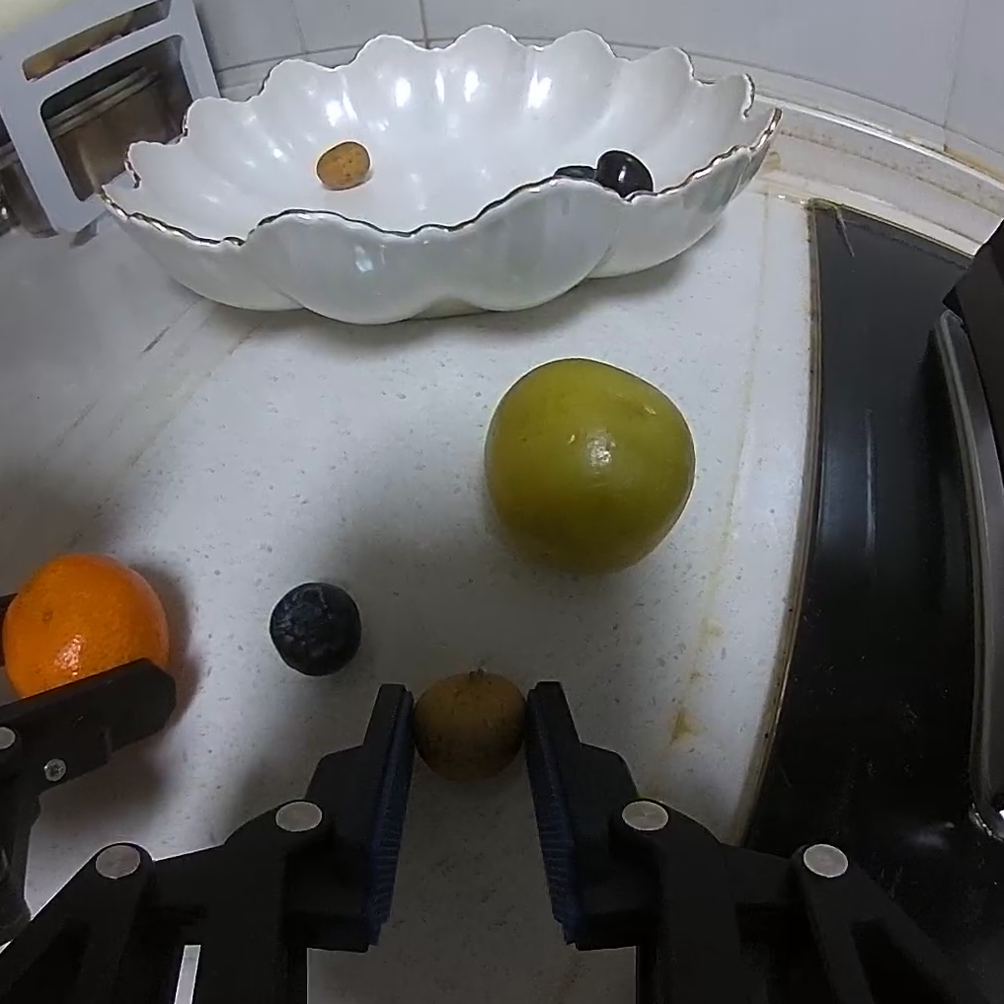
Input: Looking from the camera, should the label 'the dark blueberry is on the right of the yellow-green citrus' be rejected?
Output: yes
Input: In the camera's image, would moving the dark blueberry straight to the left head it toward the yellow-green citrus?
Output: no
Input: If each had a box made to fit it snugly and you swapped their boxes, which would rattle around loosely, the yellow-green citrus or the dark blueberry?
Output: the dark blueberry
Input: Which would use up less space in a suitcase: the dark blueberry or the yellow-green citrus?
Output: the dark blueberry
